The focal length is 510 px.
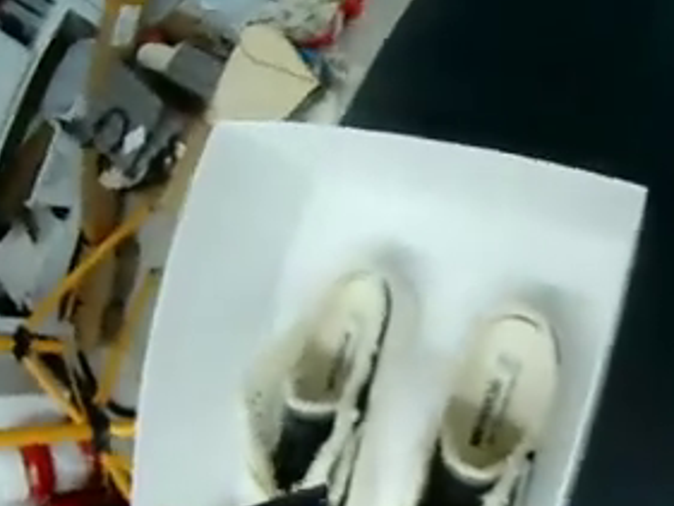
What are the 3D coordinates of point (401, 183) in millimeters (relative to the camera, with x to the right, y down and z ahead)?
(49, -54, 390)

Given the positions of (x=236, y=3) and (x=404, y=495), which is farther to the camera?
(x=236, y=3)

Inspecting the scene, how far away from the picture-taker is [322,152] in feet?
1.214

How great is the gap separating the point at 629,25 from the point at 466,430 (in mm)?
370

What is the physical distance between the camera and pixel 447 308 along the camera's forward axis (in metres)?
0.383

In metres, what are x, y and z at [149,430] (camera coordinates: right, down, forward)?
(-0.152, 0.124, 0.355)

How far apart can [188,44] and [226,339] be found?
1.486m

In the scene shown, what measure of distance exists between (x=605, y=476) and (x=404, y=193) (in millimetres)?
272

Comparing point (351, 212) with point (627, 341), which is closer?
point (627, 341)

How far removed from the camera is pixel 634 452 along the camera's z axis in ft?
0.964

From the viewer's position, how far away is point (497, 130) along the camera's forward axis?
0.402 meters

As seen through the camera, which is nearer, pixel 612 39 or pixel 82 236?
pixel 612 39

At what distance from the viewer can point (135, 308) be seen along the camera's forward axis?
5.887 ft

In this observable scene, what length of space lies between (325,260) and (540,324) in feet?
0.663

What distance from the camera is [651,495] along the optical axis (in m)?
0.280

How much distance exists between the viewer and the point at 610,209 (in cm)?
25.5

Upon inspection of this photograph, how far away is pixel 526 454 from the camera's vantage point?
0.887 ft
